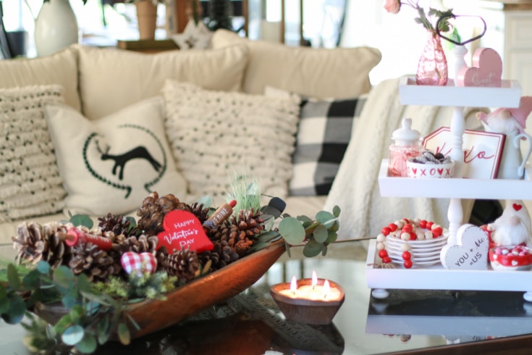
What's the camera depth reading for the knit throw blanket at [369, 161]? Measure in m. Answer: 3.77 m
For my depth test, please say which of the deer print pillow at [114, 158] and point [452, 67] is the farther object. Answer: the deer print pillow at [114, 158]
Which is at less depth: the buffalo check pillow at [322, 143] or point [212, 282]? Answer: point [212, 282]
So is the sofa cushion at [305, 67] further from the camera than 6 m, would you say? Answer: no
What's the depth to point [244, 116]? Measure in m. Answer: 3.96 m
I want to know how far the buffalo check pillow at [322, 143] is from the sofa cushion at [305, 67]. Measure in m. Answer: 0.38 m
Say the depth of point [82, 64]. Measure in m. Answer: 4.08 m
